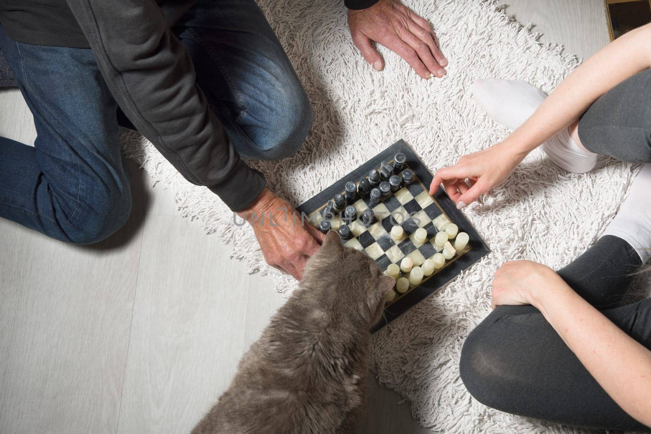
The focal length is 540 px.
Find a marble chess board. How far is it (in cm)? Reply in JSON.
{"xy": [409, 231], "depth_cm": 86.6}
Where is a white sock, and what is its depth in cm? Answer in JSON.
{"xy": [520, 109], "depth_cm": 88.1}
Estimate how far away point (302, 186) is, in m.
0.919
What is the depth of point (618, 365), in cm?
65.0
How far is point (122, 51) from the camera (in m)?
0.636
